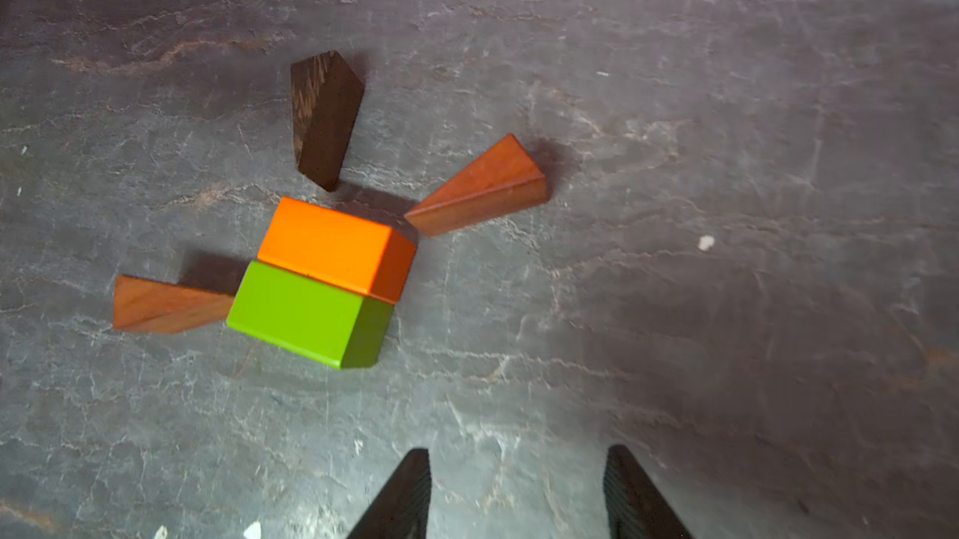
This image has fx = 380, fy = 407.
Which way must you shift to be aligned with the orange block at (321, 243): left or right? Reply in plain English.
For alignment with the orange block at (321, 243), the direction of travel is left.
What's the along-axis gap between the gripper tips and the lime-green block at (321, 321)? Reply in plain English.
Measured along the approach axis, the fingertips are short of the lime-green block at (321, 321) by 7.1 centimetres.
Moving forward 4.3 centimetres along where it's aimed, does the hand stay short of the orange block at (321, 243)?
Yes
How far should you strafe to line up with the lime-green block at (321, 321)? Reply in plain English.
Measured sideways from the fingers, the position of the lime-green block at (321, 321) is 8.3 centimetres to the left.
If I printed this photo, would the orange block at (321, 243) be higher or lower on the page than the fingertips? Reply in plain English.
In the photo, the orange block at (321, 243) appears higher than the fingertips.
